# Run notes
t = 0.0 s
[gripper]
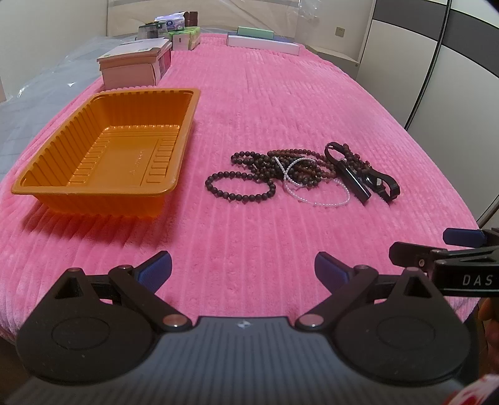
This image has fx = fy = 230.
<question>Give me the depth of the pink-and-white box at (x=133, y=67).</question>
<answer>469 mm</answer>
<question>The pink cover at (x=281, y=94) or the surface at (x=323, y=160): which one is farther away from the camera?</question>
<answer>the pink cover at (x=281, y=94)</answer>
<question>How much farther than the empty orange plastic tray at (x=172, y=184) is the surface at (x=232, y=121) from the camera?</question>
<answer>226 mm</answer>
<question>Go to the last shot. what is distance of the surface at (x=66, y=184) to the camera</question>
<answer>257 mm</answer>
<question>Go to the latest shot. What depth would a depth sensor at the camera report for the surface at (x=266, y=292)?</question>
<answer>204 mm</answer>
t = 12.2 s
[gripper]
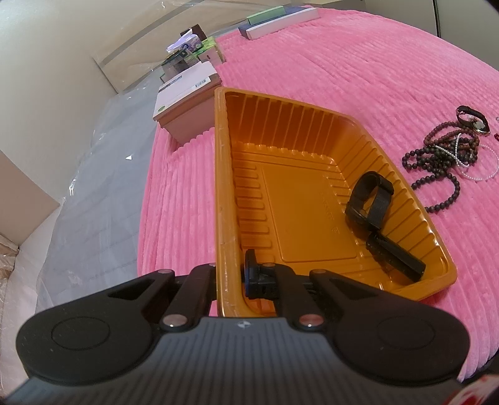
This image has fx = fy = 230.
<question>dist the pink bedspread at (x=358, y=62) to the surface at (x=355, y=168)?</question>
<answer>359 mm</answer>
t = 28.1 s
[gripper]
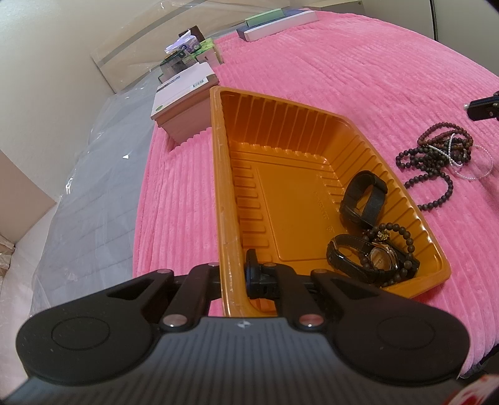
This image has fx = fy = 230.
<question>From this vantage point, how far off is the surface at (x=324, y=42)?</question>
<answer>605 mm</answer>
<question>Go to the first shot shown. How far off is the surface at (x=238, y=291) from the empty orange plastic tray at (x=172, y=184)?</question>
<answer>114 mm</answer>
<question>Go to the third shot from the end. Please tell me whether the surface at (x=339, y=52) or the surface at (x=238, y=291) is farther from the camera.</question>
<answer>the surface at (x=339, y=52)</answer>
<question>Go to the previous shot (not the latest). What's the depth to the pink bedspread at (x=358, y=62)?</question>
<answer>442 mm</answer>
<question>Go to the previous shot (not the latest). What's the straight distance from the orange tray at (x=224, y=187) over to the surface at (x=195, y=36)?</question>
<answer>885 mm</answer>
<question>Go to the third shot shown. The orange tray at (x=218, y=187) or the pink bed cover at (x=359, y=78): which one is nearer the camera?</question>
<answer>the orange tray</answer>
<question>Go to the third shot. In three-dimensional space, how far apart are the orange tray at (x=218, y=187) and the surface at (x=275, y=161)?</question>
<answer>150 mm</answer>
